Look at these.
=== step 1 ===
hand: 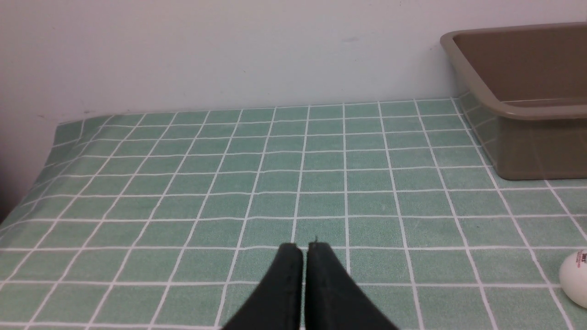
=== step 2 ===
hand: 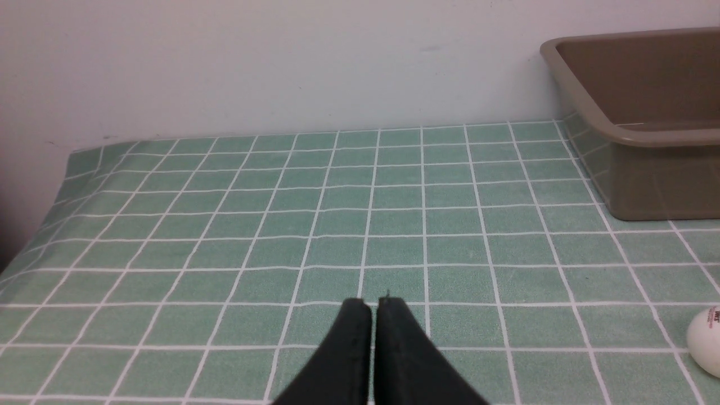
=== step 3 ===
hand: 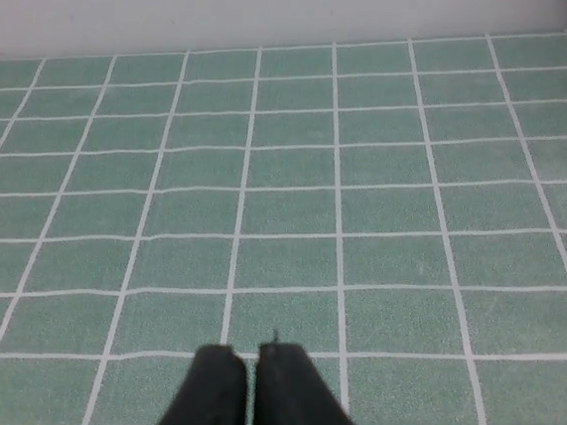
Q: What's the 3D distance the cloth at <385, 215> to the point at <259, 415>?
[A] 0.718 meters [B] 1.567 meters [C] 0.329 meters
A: C
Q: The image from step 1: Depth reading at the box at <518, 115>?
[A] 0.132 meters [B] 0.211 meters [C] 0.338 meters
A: C
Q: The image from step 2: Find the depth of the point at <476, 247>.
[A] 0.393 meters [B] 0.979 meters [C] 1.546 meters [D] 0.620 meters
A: A
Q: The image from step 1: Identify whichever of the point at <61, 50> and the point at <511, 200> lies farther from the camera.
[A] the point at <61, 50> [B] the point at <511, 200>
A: A
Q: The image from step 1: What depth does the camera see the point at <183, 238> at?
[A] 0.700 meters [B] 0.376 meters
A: B
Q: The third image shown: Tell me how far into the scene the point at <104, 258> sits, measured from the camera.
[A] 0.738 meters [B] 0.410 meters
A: B
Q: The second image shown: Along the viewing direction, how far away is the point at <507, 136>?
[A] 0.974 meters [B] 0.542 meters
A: B
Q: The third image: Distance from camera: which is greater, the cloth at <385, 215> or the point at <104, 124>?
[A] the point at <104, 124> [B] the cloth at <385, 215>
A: A
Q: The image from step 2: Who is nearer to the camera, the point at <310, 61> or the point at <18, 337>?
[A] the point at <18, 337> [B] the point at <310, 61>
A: A
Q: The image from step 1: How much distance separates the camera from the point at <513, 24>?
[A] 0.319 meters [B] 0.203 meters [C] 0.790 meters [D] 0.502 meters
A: D
